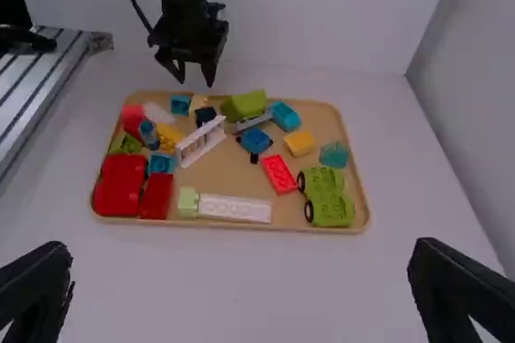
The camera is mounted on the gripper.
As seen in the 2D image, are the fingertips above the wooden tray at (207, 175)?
No.

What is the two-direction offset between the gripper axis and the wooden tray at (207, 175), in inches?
Left: 2 in, down: 9 in.

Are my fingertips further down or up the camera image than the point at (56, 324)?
Up.

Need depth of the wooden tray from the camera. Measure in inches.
21 in.

